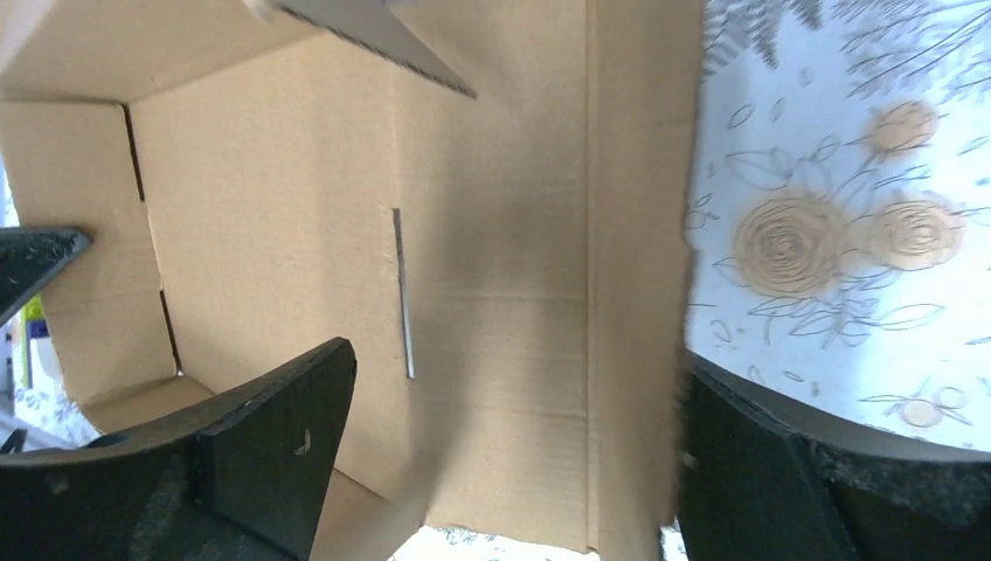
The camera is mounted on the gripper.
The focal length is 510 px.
lateral move to align with the box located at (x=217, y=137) (centimetres)	left by 13.4
fingertip plane to the box (centimetres)	12.6
